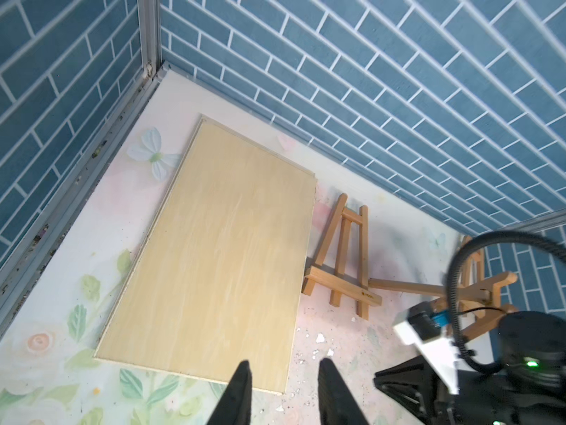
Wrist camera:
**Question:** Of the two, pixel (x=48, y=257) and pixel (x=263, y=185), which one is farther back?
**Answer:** pixel (x=263, y=185)

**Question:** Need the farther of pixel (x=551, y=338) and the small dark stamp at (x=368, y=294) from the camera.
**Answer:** small dark stamp at (x=368, y=294)

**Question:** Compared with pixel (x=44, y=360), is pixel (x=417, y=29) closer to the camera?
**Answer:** no

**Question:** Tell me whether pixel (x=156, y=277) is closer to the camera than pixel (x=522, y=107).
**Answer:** yes

